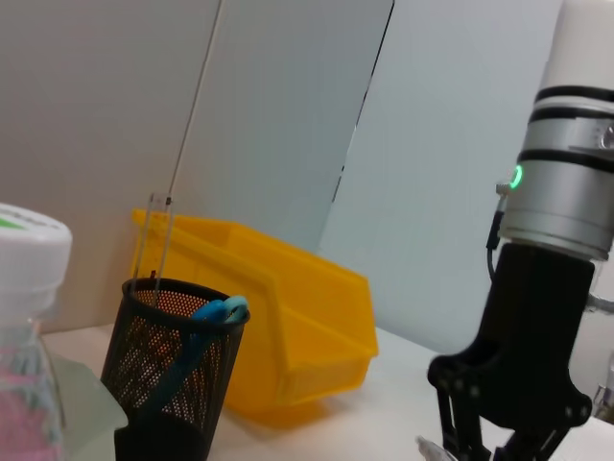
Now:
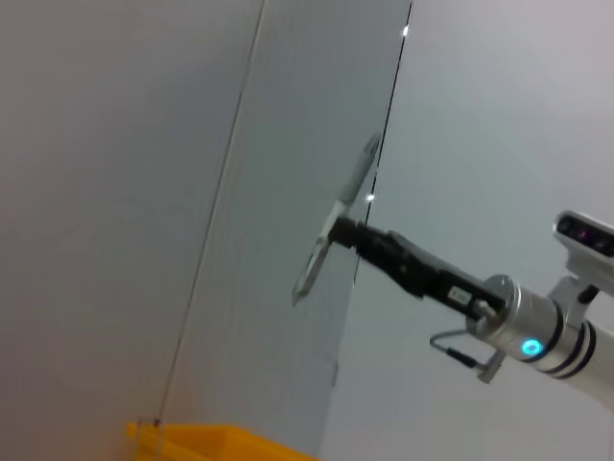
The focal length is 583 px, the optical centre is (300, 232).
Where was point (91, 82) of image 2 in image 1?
out of view
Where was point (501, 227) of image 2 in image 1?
[532, 43]
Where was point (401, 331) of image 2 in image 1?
[409, 150]
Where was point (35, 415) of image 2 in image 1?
[40, 190]
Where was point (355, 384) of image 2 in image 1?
[356, 199]
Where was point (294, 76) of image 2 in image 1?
out of view
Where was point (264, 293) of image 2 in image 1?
[274, 95]
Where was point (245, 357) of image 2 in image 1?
[251, 160]
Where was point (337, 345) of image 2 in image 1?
[342, 159]
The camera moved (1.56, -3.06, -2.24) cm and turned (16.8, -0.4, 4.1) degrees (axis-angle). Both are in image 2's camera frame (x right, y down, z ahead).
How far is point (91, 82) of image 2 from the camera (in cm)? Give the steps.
Match in image 1: out of view, so can't triangulate
Estimated depth ~ 49.5 cm
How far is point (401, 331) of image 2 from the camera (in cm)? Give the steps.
Match in image 1: (409, 150)
Lens distortion: small
With the camera's turn undone = (409, 150) rotated by (-16.8, 0.4, -4.1) degrees = (413, 314)
Disparity in y = 314 - 331 = -17 px
Pixels from centre = 314 - 232 = 82 px
Depth = (focal length * move down - pixels from centre * move ahead) / disparity = (583 * (-3.06) - 82 * (-2.24)) / (-17) = (-1783.98 - (-183.68)) / (-17) = -1600.3 / (-17) = 94.1 cm
